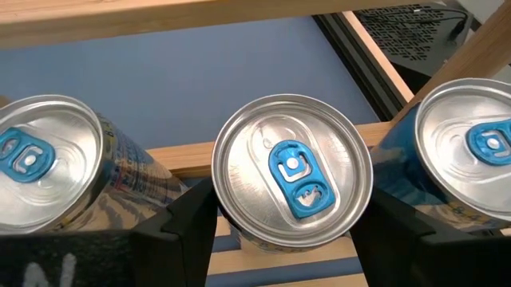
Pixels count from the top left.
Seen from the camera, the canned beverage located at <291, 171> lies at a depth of 8.2 centimeters.
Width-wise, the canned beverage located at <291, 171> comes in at 5.0 centimeters.
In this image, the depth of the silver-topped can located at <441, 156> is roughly 8.7 centimeters.
